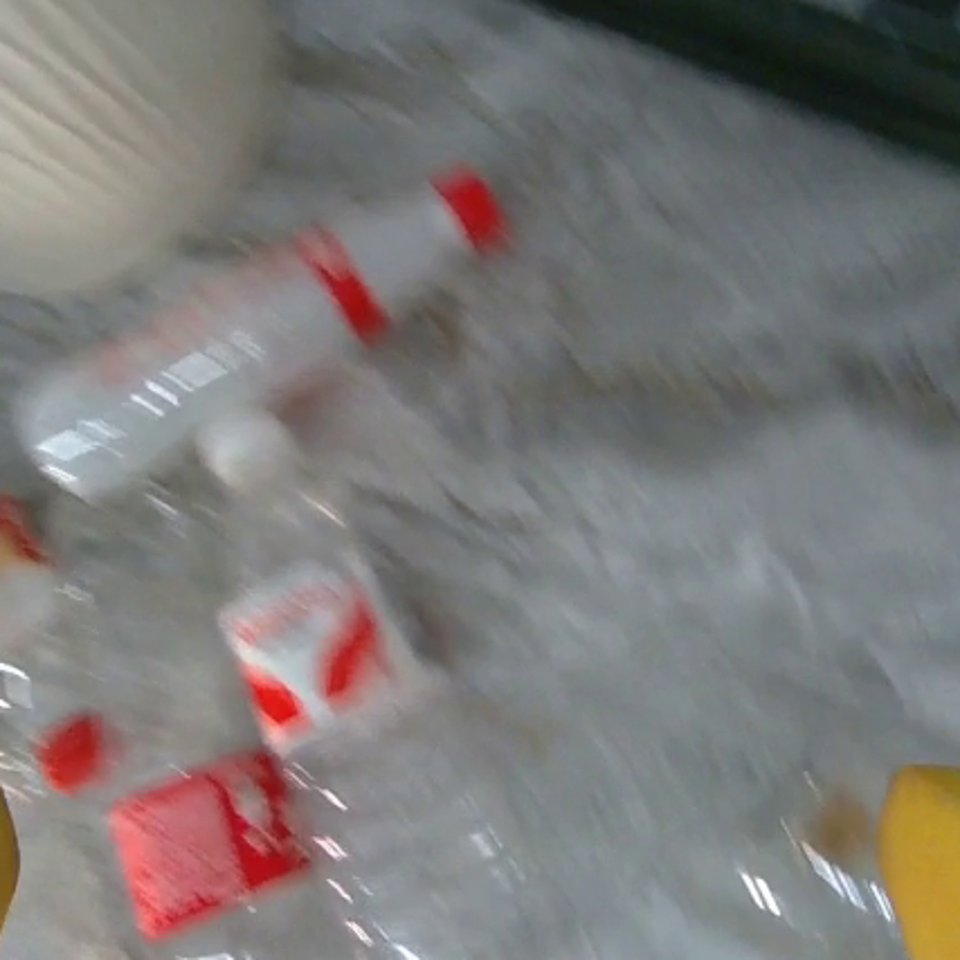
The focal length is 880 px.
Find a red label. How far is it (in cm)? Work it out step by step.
Position in the image: (207, 837)
Endpoints: (125, 875), (290, 804)
Size in pixels = √((290 − 125)² + (875 − 804)²) = 180 px
Actual size ≈ 5.9 cm
Distance = focal length × actual size ÷ size in pixels = 880 × 5.9 ÷ 180 = 28.8 cm
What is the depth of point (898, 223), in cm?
31.6
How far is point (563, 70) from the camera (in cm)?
37.1
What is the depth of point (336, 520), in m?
0.362
